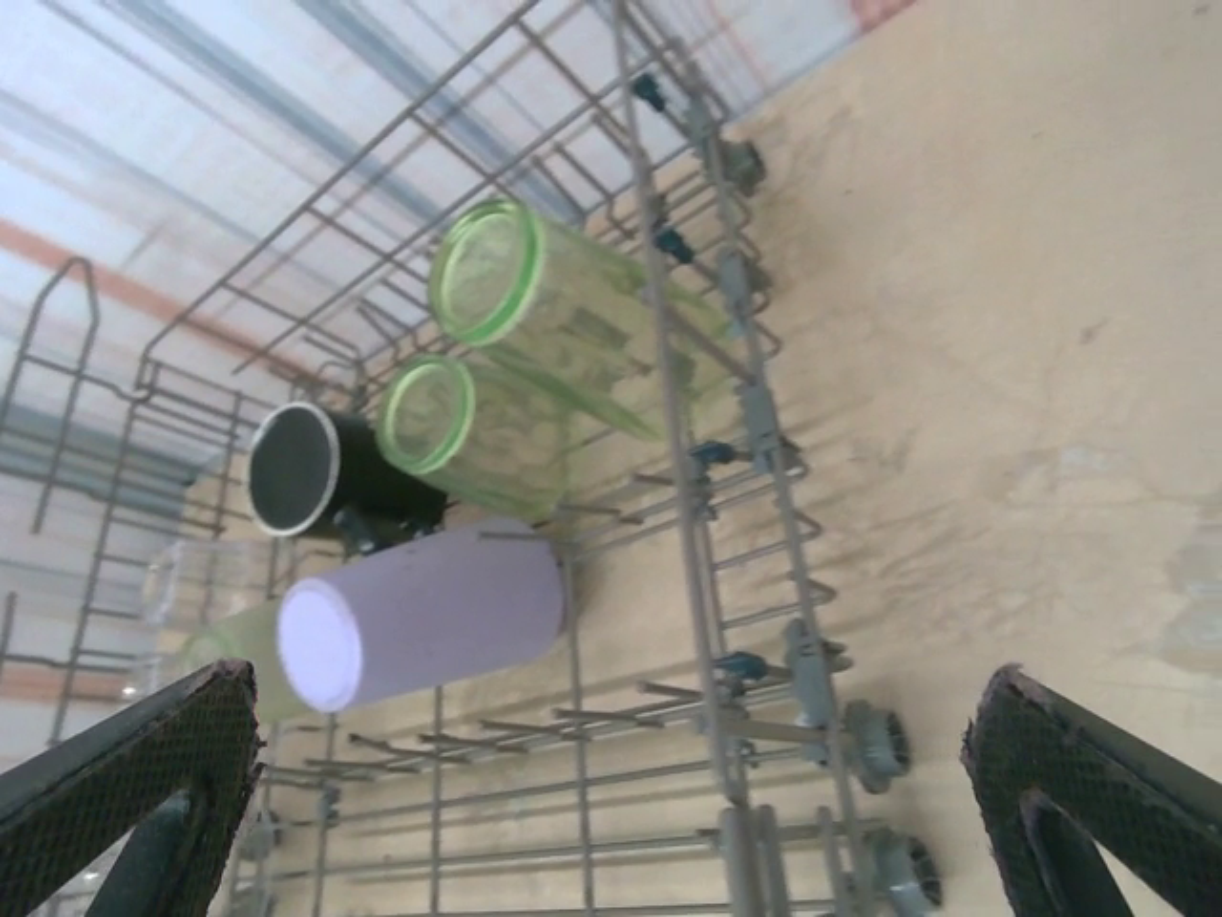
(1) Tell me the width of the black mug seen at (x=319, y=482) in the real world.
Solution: About 7.2 centimetres
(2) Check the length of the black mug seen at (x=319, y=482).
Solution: About 12.2 centimetres
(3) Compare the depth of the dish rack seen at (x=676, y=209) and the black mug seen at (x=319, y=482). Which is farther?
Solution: The dish rack
